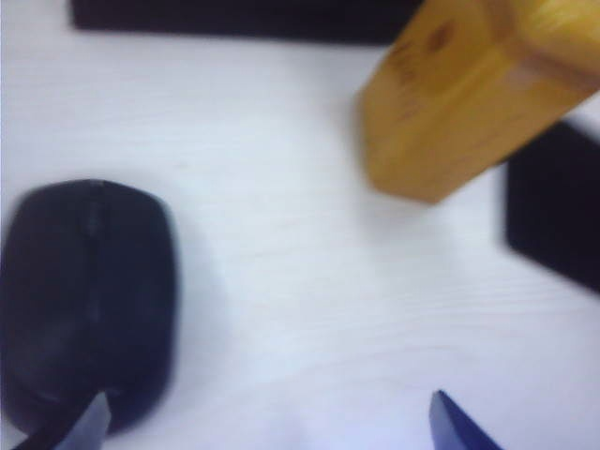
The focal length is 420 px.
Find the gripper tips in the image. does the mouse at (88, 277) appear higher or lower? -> The mouse at (88, 277) is higher in the image.
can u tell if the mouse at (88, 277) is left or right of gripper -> Left, judging by the image.
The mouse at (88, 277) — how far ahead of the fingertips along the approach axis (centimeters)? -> 5.5cm forward.
